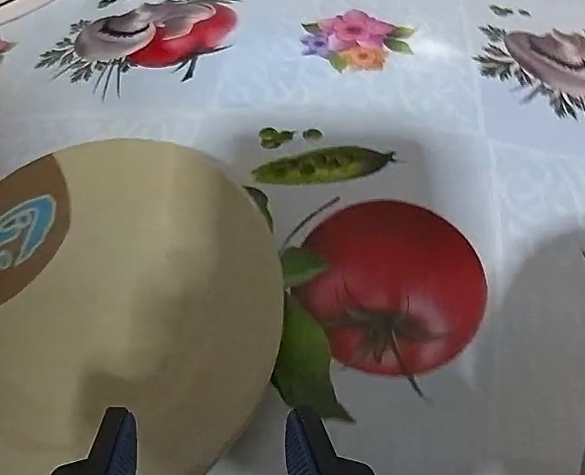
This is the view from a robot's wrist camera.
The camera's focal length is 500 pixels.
Input: Checking: how far is the spot at pixel (473, 413) from my camera right now?
(A) 314 mm
(B) 145 mm
Output: B
Input: Checking: how far is the spot at pixel (428, 401) from my camera right now?
(A) 674 mm
(B) 70 mm
(C) 316 mm
(D) 148 mm
Output: D
Input: Checking: how far is the spot at pixel (344, 264) from my camera right now?
(A) 176 mm
(B) 327 mm
Output: A
